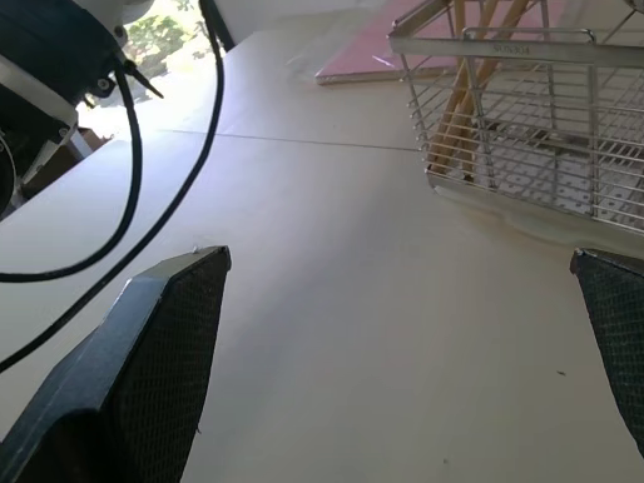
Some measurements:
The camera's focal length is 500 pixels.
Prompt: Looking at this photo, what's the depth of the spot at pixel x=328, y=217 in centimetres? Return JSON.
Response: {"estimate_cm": 43.1}

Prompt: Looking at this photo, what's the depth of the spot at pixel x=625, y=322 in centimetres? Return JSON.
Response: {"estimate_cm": 8.2}

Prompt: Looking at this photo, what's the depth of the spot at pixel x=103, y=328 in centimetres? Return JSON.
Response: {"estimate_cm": 6.7}

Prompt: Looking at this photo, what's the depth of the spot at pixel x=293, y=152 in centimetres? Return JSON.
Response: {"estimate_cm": 53.6}

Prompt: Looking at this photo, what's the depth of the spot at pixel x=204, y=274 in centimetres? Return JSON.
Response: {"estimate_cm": 9.0}

